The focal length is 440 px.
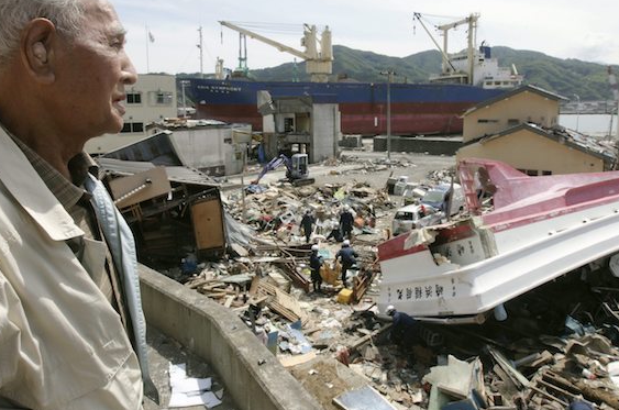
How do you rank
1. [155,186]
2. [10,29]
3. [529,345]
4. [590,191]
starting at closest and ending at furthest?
[10,29]
[529,345]
[590,191]
[155,186]

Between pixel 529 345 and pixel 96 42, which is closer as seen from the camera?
pixel 96 42

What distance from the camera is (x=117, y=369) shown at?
3.67ft

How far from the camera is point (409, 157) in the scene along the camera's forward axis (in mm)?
32956

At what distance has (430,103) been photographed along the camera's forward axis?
4501 centimetres

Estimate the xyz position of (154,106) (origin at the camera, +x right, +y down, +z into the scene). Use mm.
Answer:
(-9413, -6110, 28291)

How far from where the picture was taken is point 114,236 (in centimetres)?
165

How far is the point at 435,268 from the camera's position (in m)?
6.62

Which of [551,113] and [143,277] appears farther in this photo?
[551,113]

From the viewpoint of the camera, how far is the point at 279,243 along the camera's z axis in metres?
13.1

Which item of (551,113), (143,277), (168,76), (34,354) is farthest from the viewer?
(168,76)

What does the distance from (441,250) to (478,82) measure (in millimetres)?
48561

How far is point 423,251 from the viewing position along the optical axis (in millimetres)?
6789

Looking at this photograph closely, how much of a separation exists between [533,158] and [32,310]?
68.7 feet

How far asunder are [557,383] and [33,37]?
687 cm

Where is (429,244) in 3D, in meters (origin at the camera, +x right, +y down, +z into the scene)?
(1.88, 0.62, 6.76)

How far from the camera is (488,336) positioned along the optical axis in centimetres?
708

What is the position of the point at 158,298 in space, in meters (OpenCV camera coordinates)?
(-1.61, 1.01, 5.01)

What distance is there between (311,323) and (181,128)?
1887 centimetres

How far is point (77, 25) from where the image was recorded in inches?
47.2

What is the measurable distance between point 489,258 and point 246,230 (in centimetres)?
811

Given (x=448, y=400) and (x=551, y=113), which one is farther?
(x=551, y=113)

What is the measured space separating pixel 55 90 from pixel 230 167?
2541 cm
